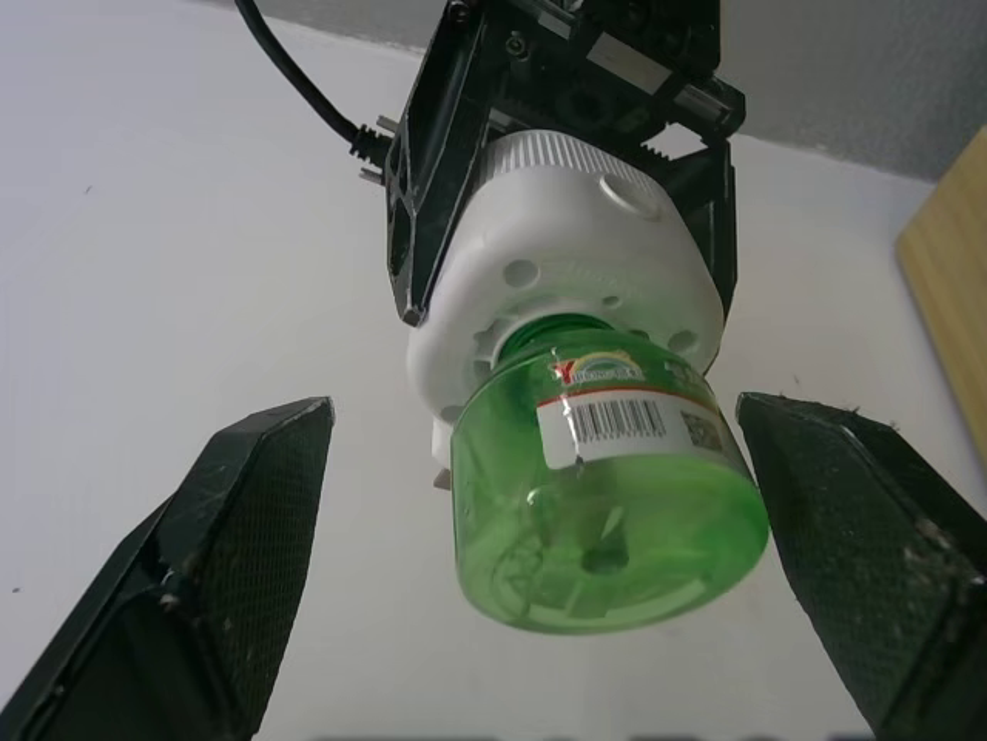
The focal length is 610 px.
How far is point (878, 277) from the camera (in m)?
0.458
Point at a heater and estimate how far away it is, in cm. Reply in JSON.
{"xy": [562, 270], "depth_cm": 10.1}
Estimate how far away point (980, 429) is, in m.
0.350
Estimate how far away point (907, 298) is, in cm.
44.4
